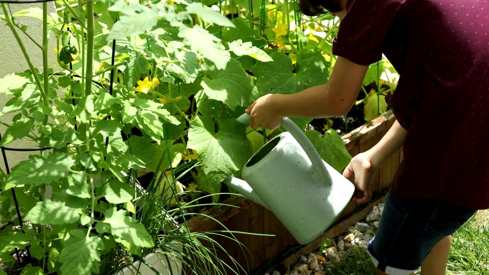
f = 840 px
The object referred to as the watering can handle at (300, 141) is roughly 0.19 m long.
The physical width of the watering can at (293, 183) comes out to 0.15 m.
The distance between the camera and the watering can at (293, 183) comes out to 1.67 m.
